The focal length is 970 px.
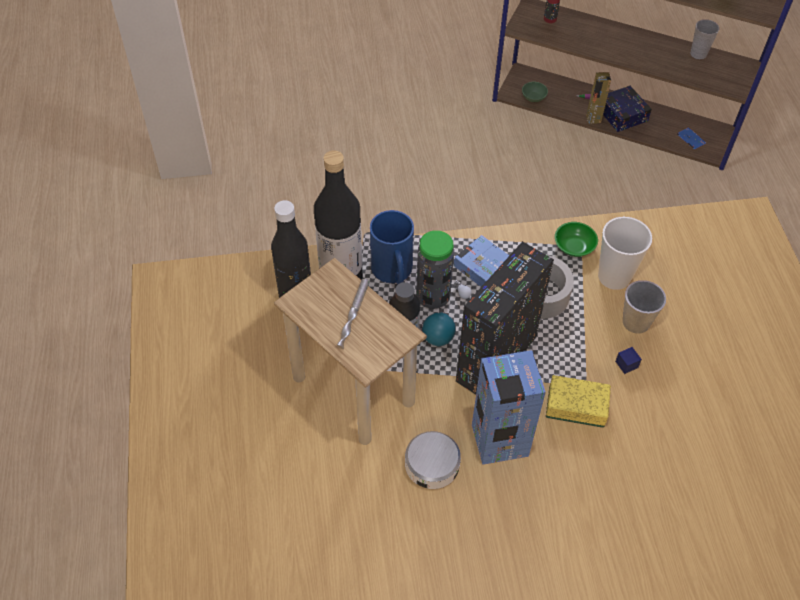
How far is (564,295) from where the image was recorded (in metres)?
1.632

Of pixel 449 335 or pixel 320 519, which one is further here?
pixel 449 335

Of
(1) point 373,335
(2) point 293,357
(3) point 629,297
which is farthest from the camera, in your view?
(3) point 629,297

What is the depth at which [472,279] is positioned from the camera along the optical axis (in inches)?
67.12

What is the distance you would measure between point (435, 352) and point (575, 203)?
157.4cm

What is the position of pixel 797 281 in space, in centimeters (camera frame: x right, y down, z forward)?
(70.6, -3.3, 171.5)

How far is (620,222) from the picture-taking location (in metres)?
1.653

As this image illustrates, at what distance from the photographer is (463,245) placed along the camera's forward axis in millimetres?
1754

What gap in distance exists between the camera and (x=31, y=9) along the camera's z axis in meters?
3.589

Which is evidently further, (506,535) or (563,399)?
(563,399)

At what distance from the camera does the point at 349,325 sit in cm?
139.3

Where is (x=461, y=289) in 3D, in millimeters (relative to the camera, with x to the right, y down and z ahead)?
(106, -18, 1672)

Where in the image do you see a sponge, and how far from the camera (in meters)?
(578, 401), 1.528 meters

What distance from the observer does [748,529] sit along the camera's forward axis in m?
1.445

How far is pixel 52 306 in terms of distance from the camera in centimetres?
281.1

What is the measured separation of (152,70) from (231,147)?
492 millimetres

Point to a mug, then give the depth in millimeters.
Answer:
(391, 256), 1641 millimeters

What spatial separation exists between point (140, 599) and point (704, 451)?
88.1cm

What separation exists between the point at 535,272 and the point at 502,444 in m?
0.264
